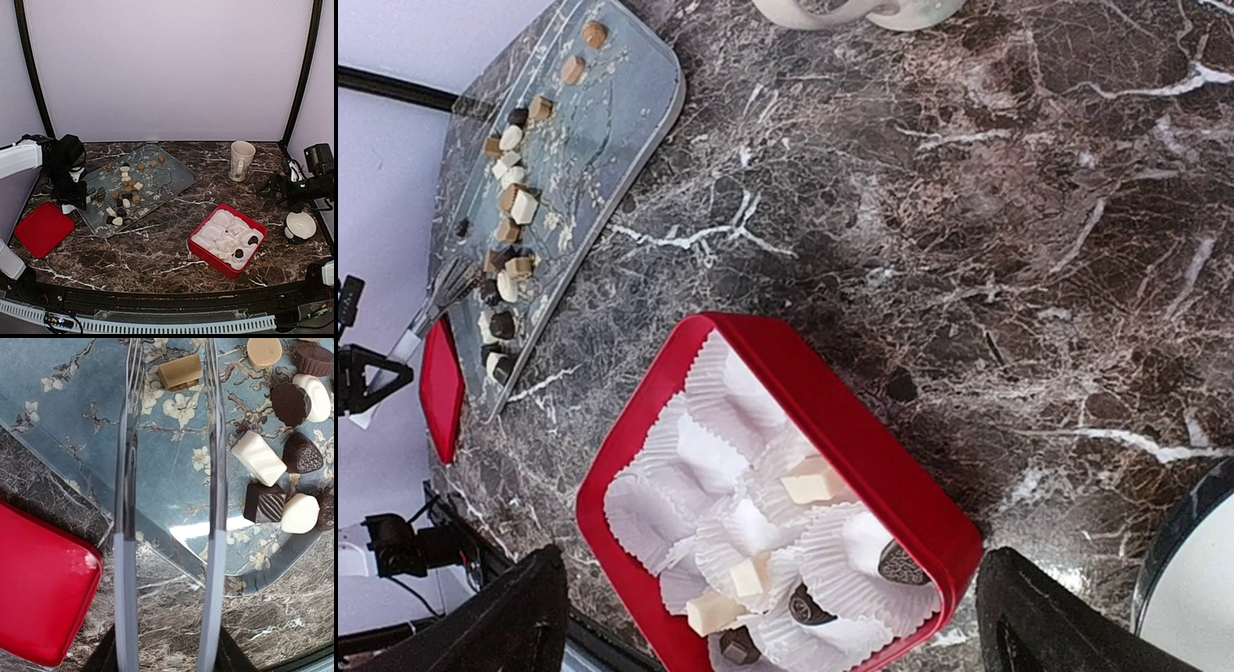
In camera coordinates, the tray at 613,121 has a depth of 0.365m.
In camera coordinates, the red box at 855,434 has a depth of 0.209m.
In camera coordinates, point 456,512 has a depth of 0.591m.
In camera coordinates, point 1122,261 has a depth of 0.175m.
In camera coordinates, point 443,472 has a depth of 0.619m.
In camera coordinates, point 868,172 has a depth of 0.245m.
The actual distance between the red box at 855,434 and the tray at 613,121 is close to 0.323m.
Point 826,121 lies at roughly 0.260m from the camera.
